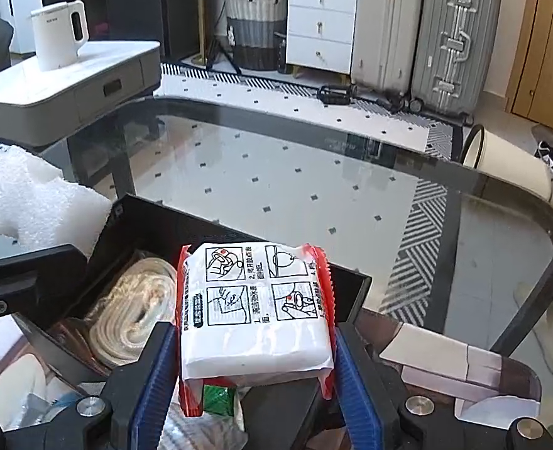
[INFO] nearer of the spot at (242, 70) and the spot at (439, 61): The spot at (439, 61)
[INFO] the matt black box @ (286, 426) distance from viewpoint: 0.21 m
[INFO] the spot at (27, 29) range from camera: 2.42 m
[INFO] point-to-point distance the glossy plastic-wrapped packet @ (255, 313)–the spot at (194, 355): 0.02 m
